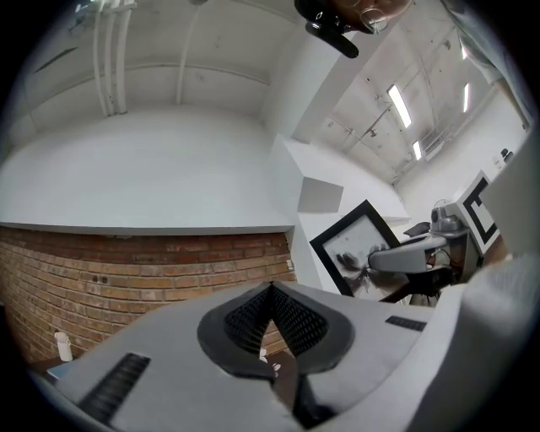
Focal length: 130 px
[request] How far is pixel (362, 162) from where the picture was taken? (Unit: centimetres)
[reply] In camera coordinates, pixel (362, 162) has a depth of 264.5 centimetres.
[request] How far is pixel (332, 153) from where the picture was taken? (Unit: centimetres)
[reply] In camera coordinates, pixel (332, 153) has a depth of 198.6 centimetres.
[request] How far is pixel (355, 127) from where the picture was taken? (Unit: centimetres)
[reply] In camera coordinates, pixel (355, 127) has a depth of 186.3 centimetres.
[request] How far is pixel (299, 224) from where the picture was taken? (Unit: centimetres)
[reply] In camera coordinates, pixel (299, 224) has a depth of 72.9 centimetres.
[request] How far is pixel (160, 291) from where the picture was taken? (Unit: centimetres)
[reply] In camera coordinates, pixel (160, 291) has a depth of 42.6 centimetres.
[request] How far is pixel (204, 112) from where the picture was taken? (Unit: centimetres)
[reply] In camera coordinates, pixel (204, 112) has a depth of 112.2 centimetres.
